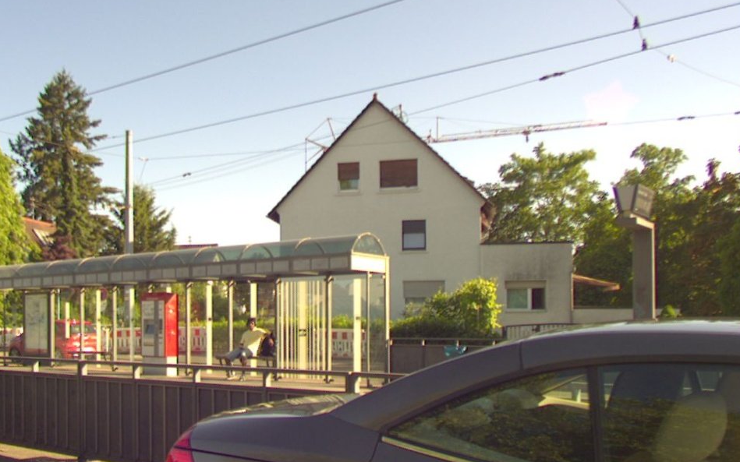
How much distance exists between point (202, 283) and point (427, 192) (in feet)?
65.7

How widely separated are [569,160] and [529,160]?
3.56m

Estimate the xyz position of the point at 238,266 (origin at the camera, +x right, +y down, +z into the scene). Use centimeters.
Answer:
(-273, 71, 1613)

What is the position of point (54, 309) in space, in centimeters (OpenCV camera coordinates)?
(-917, 217, 2144)

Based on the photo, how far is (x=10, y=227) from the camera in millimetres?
46452

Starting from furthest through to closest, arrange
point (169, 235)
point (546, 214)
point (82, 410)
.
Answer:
point (169, 235), point (546, 214), point (82, 410)

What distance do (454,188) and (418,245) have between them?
9.62ft

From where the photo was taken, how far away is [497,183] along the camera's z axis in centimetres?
6161

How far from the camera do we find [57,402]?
6731 mm

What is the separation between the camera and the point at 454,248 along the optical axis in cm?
3664

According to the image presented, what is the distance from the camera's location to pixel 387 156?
37382 millimetres

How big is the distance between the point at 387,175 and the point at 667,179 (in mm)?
17308

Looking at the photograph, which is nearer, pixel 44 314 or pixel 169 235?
pixel 44 314

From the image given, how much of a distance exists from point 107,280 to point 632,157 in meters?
36.3

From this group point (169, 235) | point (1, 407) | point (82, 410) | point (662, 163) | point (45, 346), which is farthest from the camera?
point (169, 235)

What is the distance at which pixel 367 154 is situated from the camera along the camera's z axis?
3748 cm

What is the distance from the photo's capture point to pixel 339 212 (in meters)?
37.3

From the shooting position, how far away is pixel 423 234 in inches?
1459

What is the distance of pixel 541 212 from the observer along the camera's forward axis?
60.2 m

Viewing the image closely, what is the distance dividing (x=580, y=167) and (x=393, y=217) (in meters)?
24.2

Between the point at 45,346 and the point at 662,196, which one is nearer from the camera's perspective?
the point at 45,346

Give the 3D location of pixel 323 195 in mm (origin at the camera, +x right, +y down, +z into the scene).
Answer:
(-2242, -1638, 37497)

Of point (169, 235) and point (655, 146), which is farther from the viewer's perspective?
point (169, 235)
